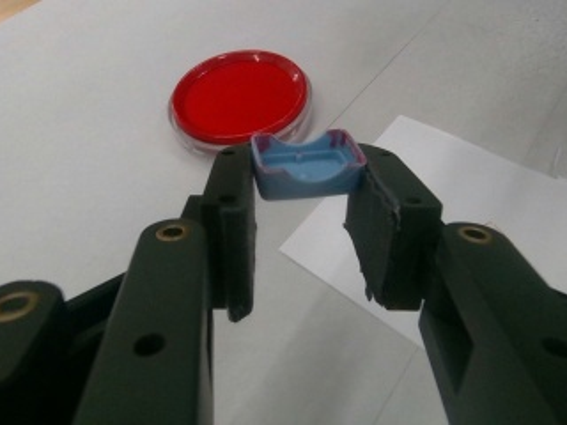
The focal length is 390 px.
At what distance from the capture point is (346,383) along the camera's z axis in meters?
0.137

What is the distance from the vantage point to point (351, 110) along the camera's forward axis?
0.712 feet

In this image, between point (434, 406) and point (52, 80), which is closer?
point (434, 406)

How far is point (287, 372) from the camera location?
141mm

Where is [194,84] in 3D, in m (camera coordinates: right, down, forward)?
(-0.052, -0.075, 0.222)

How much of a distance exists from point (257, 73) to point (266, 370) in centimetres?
16.2

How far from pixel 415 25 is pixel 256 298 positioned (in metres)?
0.215

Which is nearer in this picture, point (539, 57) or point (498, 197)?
point (498, 197)

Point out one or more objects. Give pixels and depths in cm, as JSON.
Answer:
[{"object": "small blue cap", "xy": [309, 163], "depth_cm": 8.4}]

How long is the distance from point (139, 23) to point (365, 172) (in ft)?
0.925

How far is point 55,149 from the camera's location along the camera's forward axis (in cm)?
22.0

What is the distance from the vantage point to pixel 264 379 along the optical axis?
14.0cm

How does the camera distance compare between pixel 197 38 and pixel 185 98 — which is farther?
pixel 197 38

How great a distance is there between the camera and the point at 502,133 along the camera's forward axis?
0.198 meters

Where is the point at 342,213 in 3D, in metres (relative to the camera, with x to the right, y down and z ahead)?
(0.027, 0.000, 0.178)

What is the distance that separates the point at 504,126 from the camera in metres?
0.201

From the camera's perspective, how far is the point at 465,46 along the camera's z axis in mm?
242
